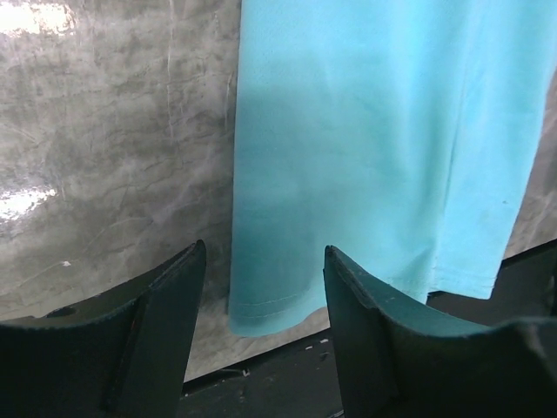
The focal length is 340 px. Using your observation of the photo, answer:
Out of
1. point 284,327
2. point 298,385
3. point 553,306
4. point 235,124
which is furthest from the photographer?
point 553,306

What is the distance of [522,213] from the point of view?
0.26 metres

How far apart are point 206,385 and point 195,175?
4.48 inches

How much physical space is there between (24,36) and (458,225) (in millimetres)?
241

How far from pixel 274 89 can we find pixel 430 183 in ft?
0.38

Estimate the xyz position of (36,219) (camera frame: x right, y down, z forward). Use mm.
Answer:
(-90, 3, 126)

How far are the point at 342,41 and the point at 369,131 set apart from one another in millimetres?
46

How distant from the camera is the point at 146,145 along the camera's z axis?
0.443ft

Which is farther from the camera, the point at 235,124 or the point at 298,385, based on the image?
the point at 298,385

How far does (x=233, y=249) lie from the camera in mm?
163

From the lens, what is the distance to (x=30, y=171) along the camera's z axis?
0.12 m

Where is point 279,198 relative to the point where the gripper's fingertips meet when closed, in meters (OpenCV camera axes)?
(0.007, -0.024, 0.015)

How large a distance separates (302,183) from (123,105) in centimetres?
8.5

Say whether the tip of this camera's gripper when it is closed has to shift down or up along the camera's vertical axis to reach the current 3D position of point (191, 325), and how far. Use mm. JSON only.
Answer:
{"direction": "down", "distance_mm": 26}

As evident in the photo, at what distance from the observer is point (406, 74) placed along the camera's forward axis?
0.18 metres

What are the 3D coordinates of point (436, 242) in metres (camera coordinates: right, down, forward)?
(0.099, 0.019, 0.210)

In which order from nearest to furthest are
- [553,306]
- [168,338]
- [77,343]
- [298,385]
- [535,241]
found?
[77,343], [168,338], [298,385], [535,241], [553,306]

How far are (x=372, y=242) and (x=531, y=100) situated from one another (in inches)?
5.72

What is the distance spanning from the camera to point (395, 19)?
165mm

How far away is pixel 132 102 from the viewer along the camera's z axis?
12.8cm

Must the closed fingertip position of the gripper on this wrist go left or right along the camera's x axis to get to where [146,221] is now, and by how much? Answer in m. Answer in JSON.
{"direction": "left", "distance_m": 0.049}

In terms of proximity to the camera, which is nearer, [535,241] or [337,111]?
[337,111]

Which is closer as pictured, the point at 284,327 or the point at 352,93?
the point at 352,93

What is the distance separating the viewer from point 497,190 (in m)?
0.23

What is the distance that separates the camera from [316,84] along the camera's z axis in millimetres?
156

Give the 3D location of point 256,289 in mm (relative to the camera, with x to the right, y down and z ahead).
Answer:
(-11, 40, 173)

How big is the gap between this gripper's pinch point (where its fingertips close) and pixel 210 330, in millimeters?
57
